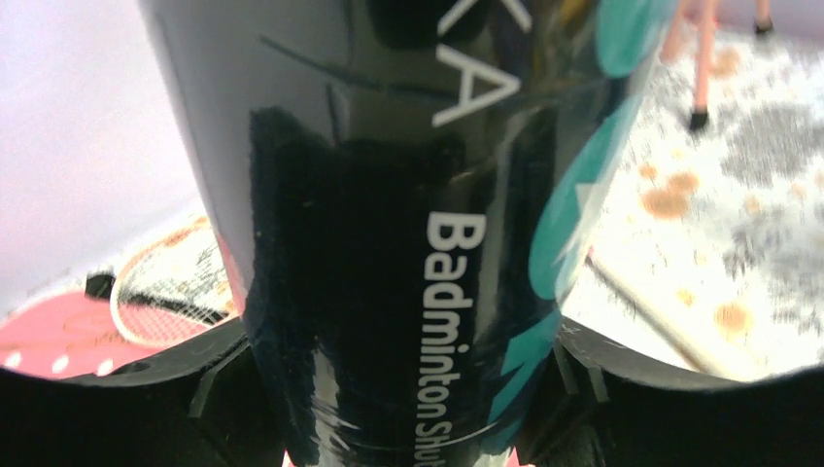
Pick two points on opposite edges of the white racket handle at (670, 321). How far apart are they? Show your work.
Physical span ≈ 2.8 cm
Edge pixels: (662, 331), (684, 305)
Span in the image = sqrt((684 - 662)^2 + (331 - 305)^2) = 34 px
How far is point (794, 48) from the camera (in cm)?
56.8
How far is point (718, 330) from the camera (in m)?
0.34
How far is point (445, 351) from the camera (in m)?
0.07
